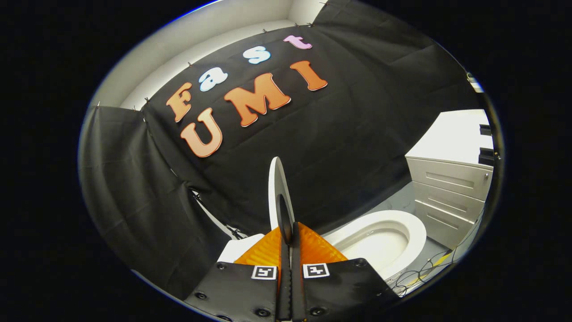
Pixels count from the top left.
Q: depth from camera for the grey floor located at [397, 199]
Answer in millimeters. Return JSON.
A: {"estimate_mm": 970}
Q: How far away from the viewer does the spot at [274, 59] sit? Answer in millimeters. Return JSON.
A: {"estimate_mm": 804}
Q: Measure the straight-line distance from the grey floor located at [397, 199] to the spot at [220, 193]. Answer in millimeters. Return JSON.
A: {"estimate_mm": 1472}
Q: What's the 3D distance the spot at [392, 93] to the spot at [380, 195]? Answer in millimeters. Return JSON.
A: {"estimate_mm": 1006}
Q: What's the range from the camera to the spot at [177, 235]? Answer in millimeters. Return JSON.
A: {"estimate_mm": 604}
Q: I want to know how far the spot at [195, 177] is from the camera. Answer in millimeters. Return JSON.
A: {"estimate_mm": 976}
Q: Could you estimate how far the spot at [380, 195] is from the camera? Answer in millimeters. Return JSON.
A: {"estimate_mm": 1073}
